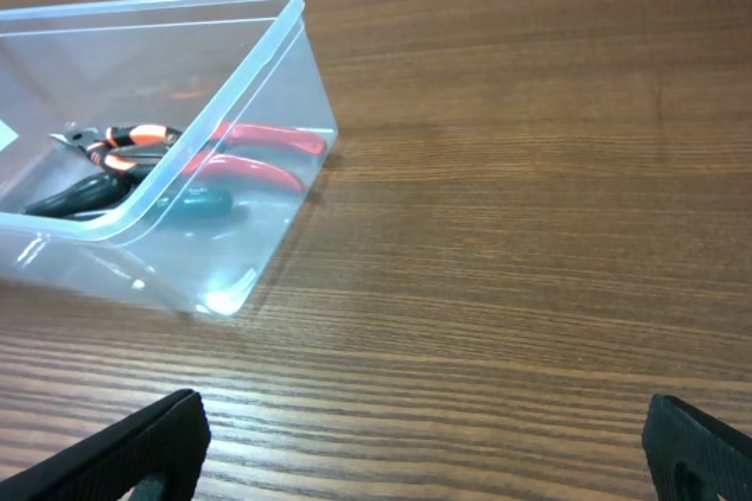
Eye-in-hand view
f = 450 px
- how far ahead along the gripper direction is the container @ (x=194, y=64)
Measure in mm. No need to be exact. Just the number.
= 290
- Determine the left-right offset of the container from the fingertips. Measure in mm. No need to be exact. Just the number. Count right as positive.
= -176
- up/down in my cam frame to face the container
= up
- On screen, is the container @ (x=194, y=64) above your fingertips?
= yes
